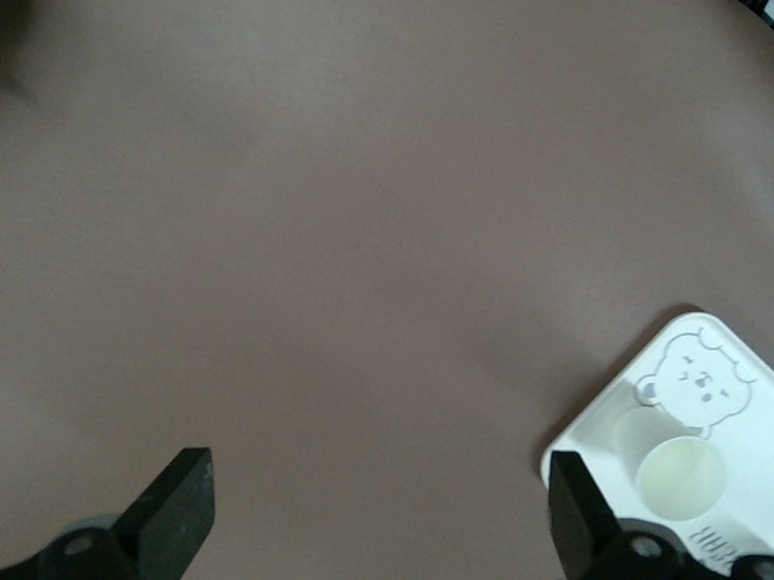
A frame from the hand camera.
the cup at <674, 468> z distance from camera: 46.1 cm
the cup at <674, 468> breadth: 6.5 cm
